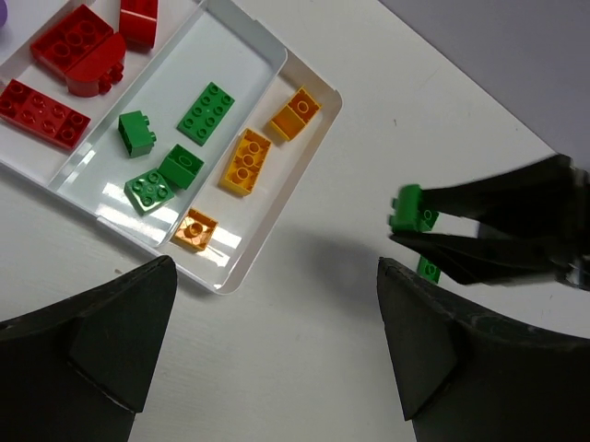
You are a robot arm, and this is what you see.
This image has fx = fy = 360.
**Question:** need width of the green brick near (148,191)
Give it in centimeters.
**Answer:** It's about 3.6 cm across.

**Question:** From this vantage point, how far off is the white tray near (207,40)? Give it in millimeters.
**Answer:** 396 mm from the camera.

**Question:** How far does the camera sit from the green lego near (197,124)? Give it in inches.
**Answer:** Estimated at 14.5 in.

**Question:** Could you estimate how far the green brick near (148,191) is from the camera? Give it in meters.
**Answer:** Roughly 0.328 m.

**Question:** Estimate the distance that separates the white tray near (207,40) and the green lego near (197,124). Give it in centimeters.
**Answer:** roughly 10.4 cm

